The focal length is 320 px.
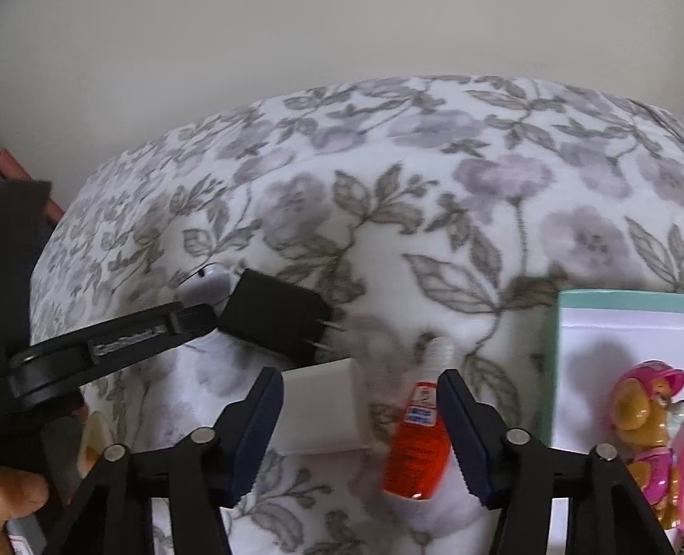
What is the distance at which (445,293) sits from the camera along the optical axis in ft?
0.545

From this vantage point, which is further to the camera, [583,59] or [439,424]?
[583,59]

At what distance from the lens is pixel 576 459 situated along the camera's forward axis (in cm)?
5.9

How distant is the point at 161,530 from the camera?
0.140 metres

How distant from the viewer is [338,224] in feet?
0.706

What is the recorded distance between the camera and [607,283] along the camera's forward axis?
5.27 inches

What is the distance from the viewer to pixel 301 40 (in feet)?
0.988

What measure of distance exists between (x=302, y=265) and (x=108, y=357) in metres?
0.134

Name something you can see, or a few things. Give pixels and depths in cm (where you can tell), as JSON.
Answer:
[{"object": "white adapter", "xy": [325, 412], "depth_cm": 13.0}, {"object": "pink toy dog", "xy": [648, 417]}, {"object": "orange bottle", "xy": [416, 448], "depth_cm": 11.6}, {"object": "box", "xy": [663, 308]}]

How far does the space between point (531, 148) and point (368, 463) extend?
235mm

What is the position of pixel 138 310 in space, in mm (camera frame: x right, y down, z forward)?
(-186, 28, 248)

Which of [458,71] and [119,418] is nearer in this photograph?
[119,418]

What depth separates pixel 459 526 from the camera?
0.105m

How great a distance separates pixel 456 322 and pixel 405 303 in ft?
0.098

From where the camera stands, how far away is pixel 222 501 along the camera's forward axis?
0.060m

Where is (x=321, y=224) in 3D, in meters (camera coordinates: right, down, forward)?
(-0.014, -0.037, 0.220)

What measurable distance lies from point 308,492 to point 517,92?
0.353 m
